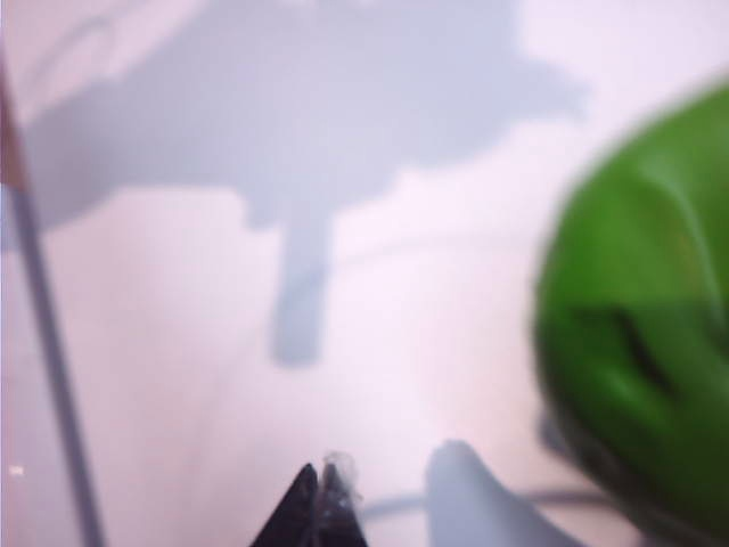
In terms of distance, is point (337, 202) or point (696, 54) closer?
point (696, 54)

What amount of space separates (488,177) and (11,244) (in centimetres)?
24.2

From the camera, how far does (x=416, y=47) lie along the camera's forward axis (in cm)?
18.3

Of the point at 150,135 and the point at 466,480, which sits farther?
the point at 150,135

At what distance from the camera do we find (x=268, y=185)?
7.80 inches

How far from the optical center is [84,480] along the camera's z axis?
0.202 m

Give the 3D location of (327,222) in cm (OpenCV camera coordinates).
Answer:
(-1.5, -1.7, 18.2)

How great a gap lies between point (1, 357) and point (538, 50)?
26.4 centimetres

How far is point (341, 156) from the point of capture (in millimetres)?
186

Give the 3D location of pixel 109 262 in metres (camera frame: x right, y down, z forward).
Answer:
(-0.114, -0.004, 0.227)

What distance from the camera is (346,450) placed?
0.158m

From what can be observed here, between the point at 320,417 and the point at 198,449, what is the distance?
5.0 centimetres

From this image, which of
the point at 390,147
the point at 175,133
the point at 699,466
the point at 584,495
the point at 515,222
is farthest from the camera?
the point at 175,133

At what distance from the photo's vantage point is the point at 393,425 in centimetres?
15.4

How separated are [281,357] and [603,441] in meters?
0.121

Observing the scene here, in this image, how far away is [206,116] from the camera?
22.3 cm

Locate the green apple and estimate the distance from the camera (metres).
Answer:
(643, 388), 0.069 metres

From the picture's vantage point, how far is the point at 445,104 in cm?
17.2
